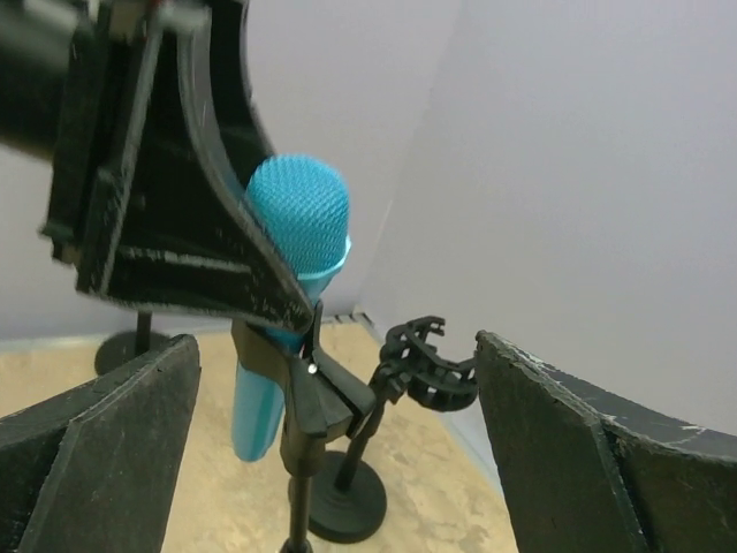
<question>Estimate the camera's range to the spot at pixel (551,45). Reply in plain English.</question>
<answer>Looks like 59.7 cm.</answer>
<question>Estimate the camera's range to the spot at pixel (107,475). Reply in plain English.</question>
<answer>Looks like 8.7 cm.</answer>
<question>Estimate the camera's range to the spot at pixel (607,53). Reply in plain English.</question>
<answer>Looks like 54.3 cm.</answer>
